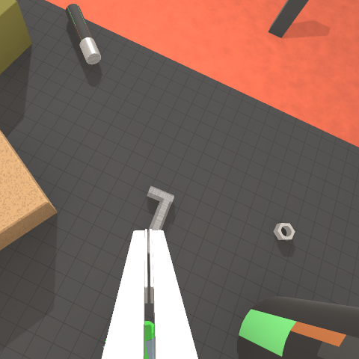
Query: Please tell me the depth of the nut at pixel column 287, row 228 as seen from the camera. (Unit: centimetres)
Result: approximately 17.5cm
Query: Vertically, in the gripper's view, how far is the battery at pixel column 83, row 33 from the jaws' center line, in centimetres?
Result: up by 8.3cm
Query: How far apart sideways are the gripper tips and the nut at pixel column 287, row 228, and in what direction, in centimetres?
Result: right by 8.5cm
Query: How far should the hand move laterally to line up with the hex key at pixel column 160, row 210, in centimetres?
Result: right by 0.7cm
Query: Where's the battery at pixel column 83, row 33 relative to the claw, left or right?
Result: left
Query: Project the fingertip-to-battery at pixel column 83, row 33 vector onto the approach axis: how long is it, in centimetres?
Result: approximately 11.1cm
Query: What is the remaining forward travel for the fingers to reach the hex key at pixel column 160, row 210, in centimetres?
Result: approximately 3.7cm
